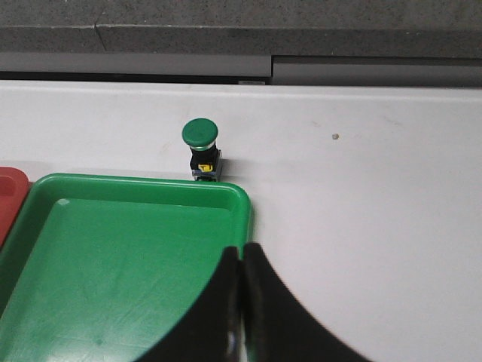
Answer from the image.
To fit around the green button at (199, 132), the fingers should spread 1.5 in.
